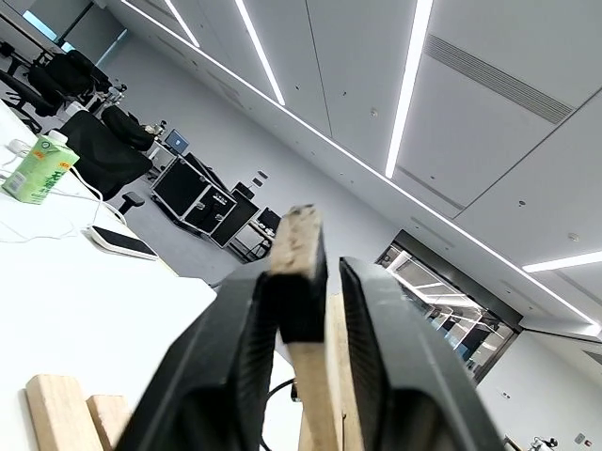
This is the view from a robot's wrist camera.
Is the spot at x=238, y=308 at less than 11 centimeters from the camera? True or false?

True.

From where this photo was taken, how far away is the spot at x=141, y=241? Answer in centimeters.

The spot at x=141, y=241 sits about 72.8 centimeters away.

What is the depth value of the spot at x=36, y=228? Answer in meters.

It's about 0.486 meters away.

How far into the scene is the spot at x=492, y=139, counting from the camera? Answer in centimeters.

247.7 centimeters or so.

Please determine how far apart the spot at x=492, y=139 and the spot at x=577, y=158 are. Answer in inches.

About 24.1 inches.

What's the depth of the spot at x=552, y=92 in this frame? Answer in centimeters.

Looks like 183.3 centimeters.

